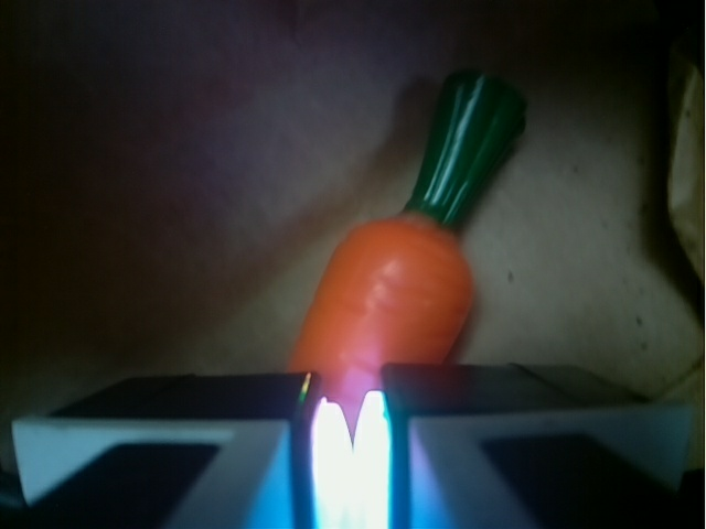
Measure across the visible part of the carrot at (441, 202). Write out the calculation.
Physical size: about 7.3 cm
Edge pixels: (341, 403), (502, 82)
Apparent size = sqrt((502 - 341)^2 + (403 - 82)^2) = 359 px
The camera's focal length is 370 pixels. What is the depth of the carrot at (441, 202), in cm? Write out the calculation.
Distance = focal length * physical size / apparent size = 370 * 7.3 / 359 = 7.5 cm
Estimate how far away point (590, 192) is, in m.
0.082
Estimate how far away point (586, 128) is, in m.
0.083
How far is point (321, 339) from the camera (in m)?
0.073
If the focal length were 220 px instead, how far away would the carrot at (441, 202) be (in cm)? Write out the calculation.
Distance = focal length * physical size / apparent size = 220 * 7.3 / 359 = 4.5 cm
